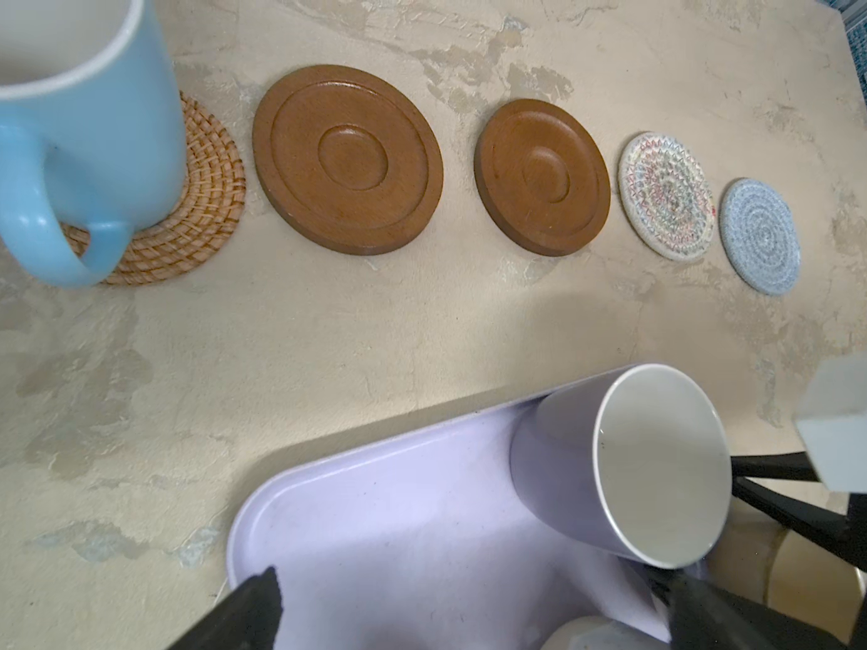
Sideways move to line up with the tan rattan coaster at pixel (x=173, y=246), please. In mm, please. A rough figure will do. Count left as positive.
+147
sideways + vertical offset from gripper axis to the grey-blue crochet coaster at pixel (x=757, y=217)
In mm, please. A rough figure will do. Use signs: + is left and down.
-274, -25
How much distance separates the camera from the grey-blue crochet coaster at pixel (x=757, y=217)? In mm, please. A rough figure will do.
394
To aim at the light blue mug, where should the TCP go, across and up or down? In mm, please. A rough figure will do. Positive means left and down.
+116, -99
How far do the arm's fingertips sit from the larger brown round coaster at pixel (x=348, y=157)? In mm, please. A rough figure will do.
239
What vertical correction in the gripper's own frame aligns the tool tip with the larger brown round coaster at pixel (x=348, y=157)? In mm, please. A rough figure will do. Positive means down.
-77
